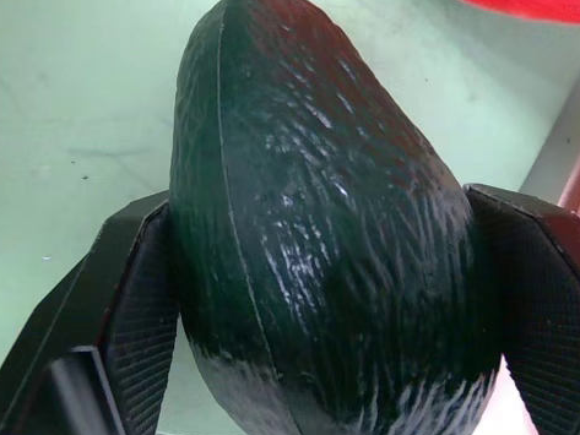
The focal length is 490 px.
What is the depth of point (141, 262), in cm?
6.9
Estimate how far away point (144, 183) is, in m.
0.104
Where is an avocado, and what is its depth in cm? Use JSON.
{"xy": [334, 276], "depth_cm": 6.2}
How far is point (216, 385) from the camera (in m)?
0.072
